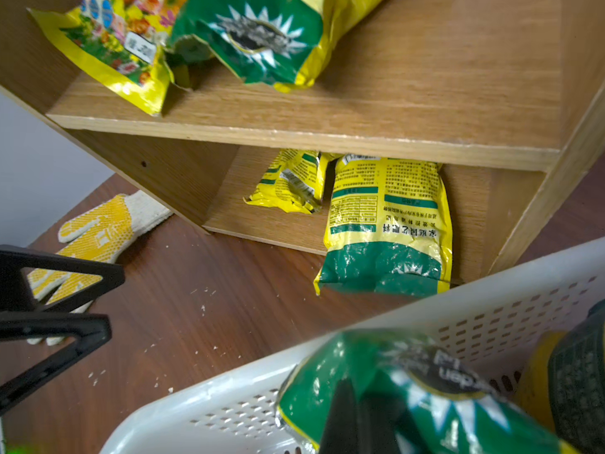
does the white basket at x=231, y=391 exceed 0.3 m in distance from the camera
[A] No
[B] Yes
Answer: A
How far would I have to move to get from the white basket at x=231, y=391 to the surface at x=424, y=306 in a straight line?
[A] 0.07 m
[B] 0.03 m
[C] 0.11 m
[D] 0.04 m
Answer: C
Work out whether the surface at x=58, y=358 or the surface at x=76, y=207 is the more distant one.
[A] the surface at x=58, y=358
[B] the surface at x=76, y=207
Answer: B
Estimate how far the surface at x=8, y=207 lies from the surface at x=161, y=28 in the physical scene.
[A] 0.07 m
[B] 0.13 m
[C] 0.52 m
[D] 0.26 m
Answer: C
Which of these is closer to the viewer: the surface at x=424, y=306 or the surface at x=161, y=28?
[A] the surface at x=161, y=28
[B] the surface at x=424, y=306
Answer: B
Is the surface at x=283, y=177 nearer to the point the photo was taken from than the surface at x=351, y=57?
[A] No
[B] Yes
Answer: A
